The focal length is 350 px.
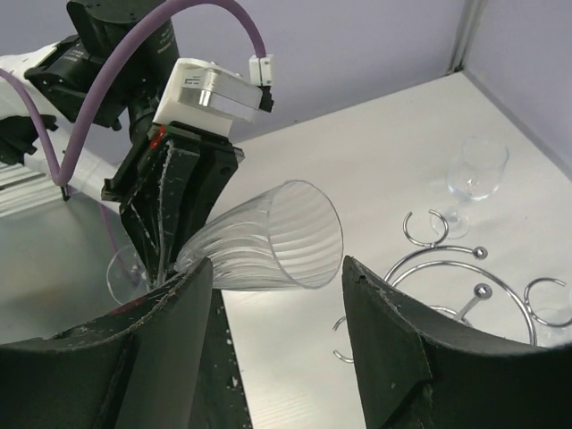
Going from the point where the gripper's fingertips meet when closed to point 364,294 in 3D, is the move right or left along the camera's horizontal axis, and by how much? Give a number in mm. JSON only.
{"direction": "right", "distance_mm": 28}

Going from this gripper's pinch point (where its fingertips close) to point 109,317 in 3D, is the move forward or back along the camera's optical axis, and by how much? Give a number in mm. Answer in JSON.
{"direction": "back", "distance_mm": 64}

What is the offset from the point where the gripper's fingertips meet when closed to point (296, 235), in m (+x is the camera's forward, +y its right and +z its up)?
(0.030, 0.009, 0.011)

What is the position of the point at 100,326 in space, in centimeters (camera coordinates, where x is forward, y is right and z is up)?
(7.8, -4.2, -2.5)

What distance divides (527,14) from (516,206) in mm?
385

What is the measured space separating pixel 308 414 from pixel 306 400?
0.018 metres

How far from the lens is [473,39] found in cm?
84.2

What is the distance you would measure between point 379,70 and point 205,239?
2.668ft

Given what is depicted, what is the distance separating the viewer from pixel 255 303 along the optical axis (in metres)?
0.620

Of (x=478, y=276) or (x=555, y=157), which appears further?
(x=555, y=157)

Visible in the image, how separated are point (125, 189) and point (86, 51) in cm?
12.4

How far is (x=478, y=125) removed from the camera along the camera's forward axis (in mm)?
773

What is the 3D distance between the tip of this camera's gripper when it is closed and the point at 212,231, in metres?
0.067

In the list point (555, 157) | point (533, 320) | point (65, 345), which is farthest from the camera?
point (555, 157)

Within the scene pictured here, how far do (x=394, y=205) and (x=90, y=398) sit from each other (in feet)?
2.243

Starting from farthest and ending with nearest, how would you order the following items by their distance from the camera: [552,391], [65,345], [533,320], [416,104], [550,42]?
[416,104]
[550,42]
[533,320]
[65,345]
[552,391]

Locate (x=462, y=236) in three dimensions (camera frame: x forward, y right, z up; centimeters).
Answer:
(63.8, 32.4, -3.5)

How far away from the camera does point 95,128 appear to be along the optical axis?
0.766 m

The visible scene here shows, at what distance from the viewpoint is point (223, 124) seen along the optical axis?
26.6cm

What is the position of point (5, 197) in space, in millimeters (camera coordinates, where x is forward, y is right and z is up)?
(835, -676, 47)

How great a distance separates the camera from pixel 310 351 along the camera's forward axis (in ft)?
1.852

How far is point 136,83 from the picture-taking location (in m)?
0.285

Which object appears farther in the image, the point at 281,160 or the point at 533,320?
the point at 281,160

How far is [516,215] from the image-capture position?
2.119ft

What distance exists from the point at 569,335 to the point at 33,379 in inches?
27.20

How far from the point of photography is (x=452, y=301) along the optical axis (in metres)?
0.578

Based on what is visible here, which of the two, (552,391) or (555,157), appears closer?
(552,391)
